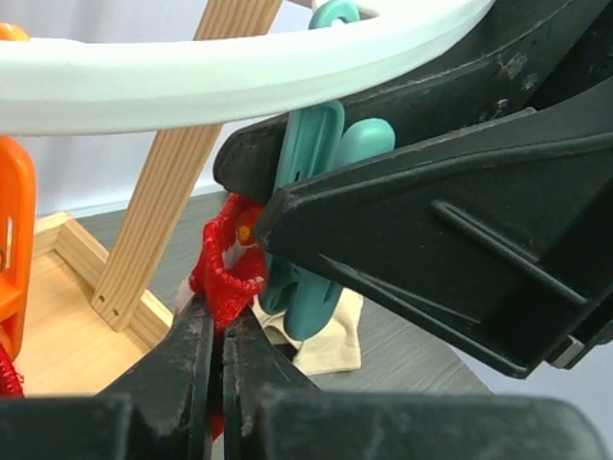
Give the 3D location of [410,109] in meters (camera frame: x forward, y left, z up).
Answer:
(0.140, -0.025, 0.029)

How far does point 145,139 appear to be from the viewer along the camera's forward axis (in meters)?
0.689

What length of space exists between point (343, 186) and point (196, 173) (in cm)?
35.9

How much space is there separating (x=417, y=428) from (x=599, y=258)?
4.58 inches

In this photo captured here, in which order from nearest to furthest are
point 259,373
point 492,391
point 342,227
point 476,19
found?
point 259,373 → point 342,227 → point 476,19 → point 492,391

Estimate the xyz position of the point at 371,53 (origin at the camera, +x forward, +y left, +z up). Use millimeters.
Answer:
(110, -12, 34)

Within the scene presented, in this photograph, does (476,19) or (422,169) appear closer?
(422,169)

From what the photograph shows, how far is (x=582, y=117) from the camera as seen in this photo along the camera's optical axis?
121mm

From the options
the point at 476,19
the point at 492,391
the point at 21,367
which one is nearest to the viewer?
the point at 476,19

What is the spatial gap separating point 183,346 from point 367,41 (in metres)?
0.067

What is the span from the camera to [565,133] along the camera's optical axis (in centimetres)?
11.8

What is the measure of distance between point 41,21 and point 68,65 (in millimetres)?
481

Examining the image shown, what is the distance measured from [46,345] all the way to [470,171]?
19.93 inches

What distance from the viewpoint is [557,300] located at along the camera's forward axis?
138 millimetres

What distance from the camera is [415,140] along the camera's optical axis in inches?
5.78

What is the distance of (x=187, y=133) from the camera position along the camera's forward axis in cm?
43.4

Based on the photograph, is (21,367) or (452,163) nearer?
(452,163)

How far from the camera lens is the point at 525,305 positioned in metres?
0.142

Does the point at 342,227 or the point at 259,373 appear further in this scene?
the point at 342,227

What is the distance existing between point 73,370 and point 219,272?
0.455m

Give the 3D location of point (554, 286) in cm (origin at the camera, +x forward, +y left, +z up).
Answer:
(13.6, -5.6, -1.3)

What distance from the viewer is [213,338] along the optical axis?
4.41 inches

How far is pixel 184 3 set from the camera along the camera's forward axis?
0.581m
